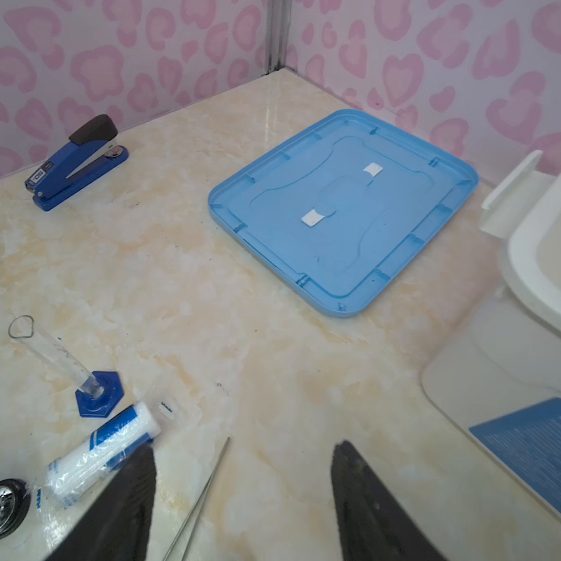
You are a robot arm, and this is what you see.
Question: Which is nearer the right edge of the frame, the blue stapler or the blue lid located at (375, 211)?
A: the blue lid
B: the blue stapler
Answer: A

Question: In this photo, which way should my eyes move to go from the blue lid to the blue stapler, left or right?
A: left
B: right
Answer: A

